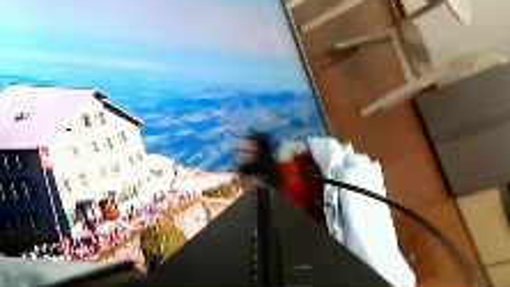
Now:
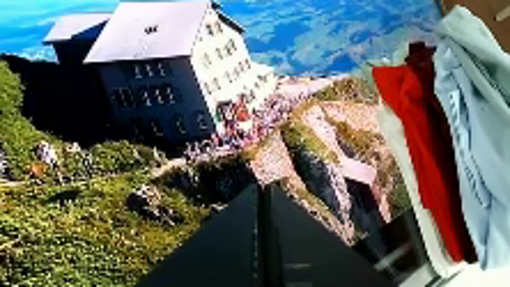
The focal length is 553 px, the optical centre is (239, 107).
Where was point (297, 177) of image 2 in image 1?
hidden
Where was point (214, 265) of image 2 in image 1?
on the gripper
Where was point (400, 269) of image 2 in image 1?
out of view
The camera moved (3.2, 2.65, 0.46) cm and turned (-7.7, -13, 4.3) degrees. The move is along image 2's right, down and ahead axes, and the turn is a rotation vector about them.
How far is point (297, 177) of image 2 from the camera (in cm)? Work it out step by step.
Same point in image 1: hidden, so can't triangulate
Estimated depth ≈ 69.4 cm
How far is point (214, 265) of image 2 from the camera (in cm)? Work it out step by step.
Same point in image 1: it moves with the camera, so can't triangulate
Estimated depth ≈ 10.8 cm
